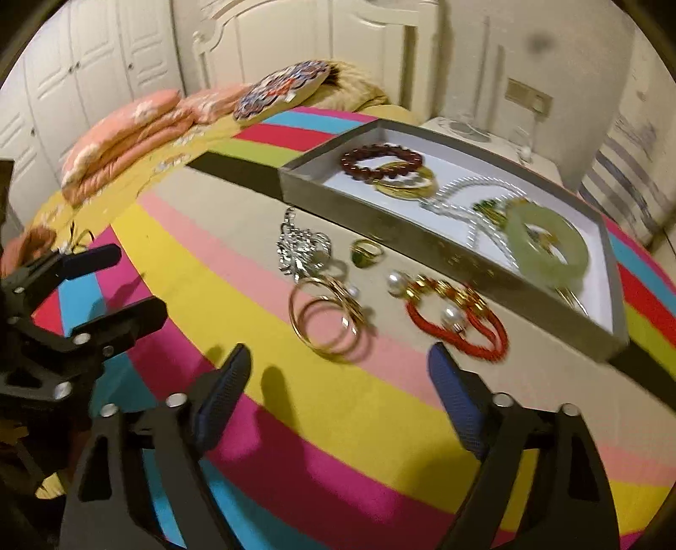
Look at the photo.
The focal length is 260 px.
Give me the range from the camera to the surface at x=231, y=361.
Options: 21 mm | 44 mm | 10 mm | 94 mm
94 mm
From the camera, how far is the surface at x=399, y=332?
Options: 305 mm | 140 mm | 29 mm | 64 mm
140 mm
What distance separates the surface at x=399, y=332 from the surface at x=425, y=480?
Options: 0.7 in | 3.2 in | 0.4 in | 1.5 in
3.2 in
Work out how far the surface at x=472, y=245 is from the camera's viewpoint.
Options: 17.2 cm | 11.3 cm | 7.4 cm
17.2 cm
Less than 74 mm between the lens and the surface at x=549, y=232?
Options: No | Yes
No
